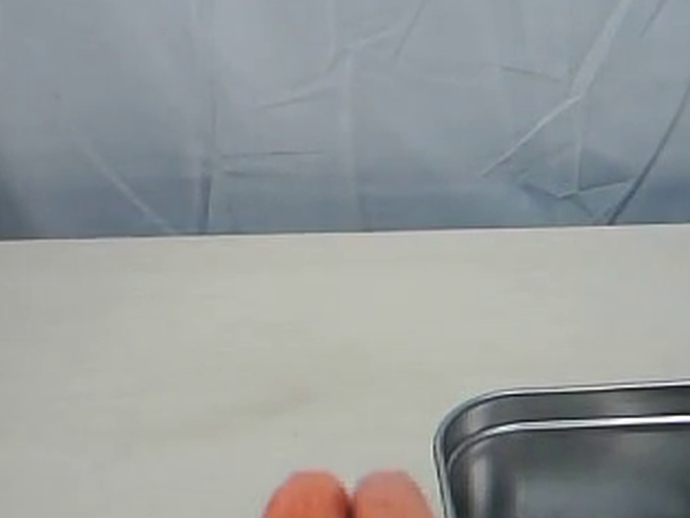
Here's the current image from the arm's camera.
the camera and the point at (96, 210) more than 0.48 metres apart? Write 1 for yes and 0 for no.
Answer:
1
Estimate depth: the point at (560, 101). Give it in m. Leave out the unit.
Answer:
0.746
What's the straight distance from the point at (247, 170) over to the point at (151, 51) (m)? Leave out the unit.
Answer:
0.106
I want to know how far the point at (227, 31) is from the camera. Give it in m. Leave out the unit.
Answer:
0.720
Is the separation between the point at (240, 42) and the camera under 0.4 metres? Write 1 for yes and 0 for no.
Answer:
0
